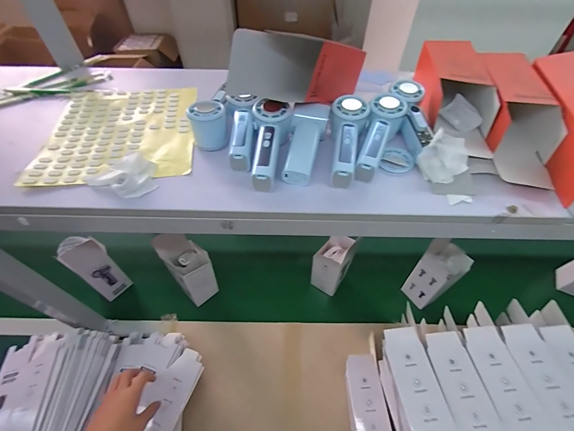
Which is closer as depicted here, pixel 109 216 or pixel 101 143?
pixel 109 216

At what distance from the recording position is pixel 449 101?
1.662ft

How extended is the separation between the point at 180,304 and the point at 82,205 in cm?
47.5

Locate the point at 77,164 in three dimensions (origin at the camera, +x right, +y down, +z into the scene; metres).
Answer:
(-0.320, -0.078, 0.435)

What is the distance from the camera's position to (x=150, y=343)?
0.644 metres

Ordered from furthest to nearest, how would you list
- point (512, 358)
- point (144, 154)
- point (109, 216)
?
point (512, 358)
point (144, 154)
point (109, 216)

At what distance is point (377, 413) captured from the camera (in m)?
0.573

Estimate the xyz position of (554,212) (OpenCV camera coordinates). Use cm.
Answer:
(36.5, -0.4, 38.9)

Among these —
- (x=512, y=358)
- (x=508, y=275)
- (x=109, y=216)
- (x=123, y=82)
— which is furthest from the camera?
(x=508, y=275)

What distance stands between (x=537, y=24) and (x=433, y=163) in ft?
5.810

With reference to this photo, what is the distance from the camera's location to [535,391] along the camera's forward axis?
1.556ft

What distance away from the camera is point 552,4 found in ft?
4.646

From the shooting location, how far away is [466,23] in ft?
5.166

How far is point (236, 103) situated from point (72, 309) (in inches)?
24.57

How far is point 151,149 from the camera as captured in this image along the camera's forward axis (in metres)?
0.459

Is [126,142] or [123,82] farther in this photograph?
[123,82]

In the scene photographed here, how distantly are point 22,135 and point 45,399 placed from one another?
515mm

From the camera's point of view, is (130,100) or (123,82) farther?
(123,82)

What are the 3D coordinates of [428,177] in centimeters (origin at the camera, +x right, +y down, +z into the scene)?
(21.0, -5.6, 42.2)

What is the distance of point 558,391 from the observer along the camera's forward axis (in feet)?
1.554

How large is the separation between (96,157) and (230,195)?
224 mm

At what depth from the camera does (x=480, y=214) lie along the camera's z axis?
1.279 ft

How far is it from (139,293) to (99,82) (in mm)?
552
